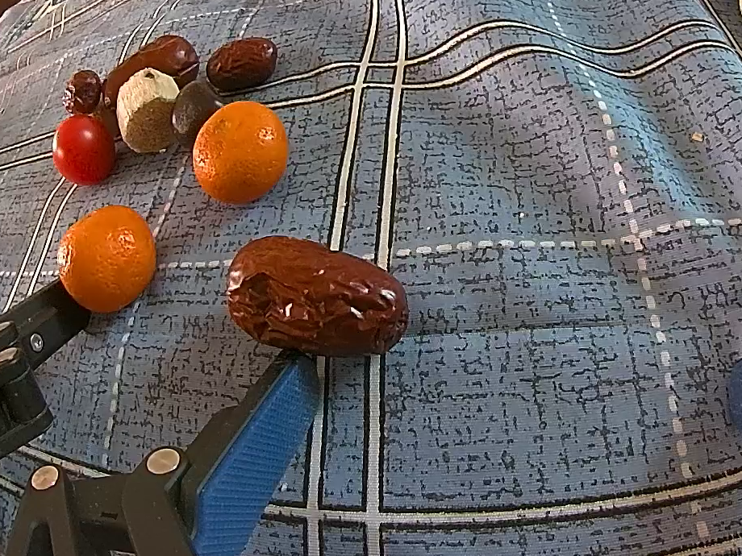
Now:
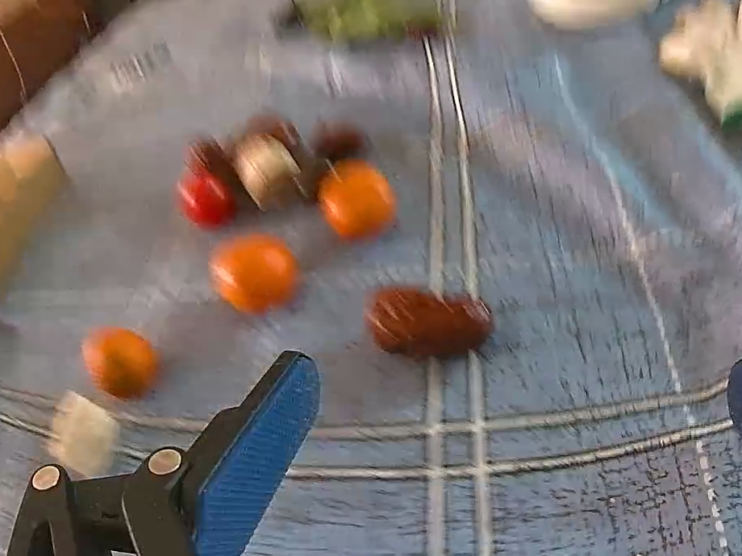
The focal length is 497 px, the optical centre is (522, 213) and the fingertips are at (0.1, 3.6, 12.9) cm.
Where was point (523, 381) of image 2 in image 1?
[445, 453]
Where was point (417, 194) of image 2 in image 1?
[328, 139]
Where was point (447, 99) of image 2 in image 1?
[388, 8]
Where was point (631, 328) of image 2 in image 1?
[620, 367]
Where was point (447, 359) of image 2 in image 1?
[335, 406]
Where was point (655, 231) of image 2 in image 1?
[666, 205]
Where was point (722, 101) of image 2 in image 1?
out of view
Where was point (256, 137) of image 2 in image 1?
[139, 66]
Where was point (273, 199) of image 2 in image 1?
[156, 147]
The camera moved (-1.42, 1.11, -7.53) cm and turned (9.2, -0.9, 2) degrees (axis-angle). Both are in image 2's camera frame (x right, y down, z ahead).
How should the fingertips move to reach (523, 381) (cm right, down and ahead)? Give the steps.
In image 1: (445, 453)
Lens distortion: large, but it has little effect on this depth
With the camera's turn undone = (445, 453) rotated by (-9.2, 0.9, -2) degrees = (456, 563)
Shift in y = 563 − 381 = 182 px
Pixels from centre = 563 − 213 = 350 px
Depth = (focal length × move down − pixels from centre × move ahead) ÷ shift = (497 × 1.11 − 350 × (-7.53)) ÷ 182 = (551.67 − (-2635.5)) ÷ 182 = 3187.17 ÷ 182 = 17.5 cm
Right of the camera ≈ 0.0 cm
Down from the camera ≈ 6.2 cm
From the fingertips = (right, down, depth) − fingertips = (0.0, 6.2, 17.5) − (0.1, 3.6, 12.9) = (-0.1, 2.6, 4.6) cm
Between the fingers? no
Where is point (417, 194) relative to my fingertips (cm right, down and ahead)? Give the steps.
In image 1: (328, 139)
Lens distortion: too large to triangulate
Estimated depth ≈ 24.1 cm
Right of the camera = (x − centre x) × depth ÷ focal length = (417 − 522) × 24.1 ÷ 497 = -5.1 cm
Down from the camera = (y − centre y) × depth ÷ focal length = (194 − 213) × 24.1 ÷ 497 = -0.9 cm
From the fingertips = (right, down, depth) − fingertips = (-5.1, -0.9, 24.1) − (0.1, 3.6, 12.9) = (-5.2, -4.5, 11.2) cm
Between the fingers? no
